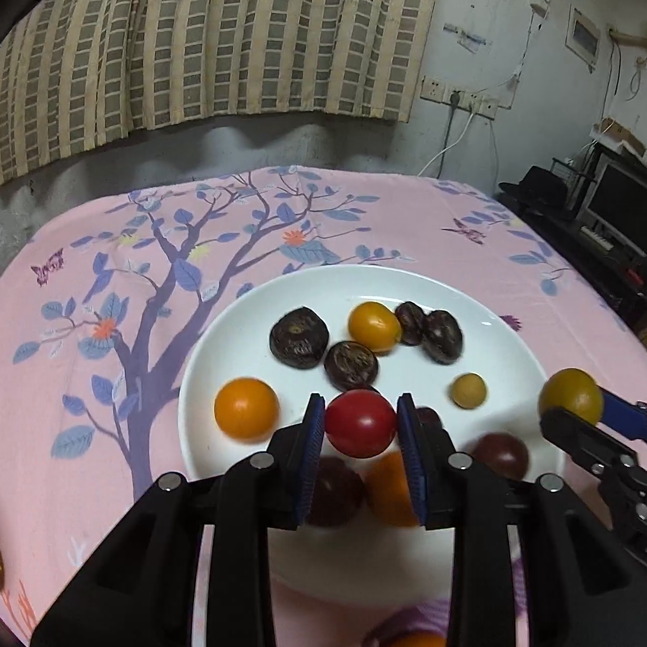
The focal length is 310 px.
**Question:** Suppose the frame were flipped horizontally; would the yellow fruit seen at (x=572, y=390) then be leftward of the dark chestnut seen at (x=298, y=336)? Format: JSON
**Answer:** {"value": "yes"}

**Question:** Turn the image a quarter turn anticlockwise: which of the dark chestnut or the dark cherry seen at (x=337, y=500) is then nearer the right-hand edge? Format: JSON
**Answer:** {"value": "the dark cherry"}

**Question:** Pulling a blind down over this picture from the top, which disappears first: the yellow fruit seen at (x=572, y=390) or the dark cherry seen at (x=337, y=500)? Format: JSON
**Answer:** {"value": "the yellow fruit"}

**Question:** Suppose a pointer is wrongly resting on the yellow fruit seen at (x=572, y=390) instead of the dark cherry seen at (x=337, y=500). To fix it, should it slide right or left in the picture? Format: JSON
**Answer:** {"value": "left"}

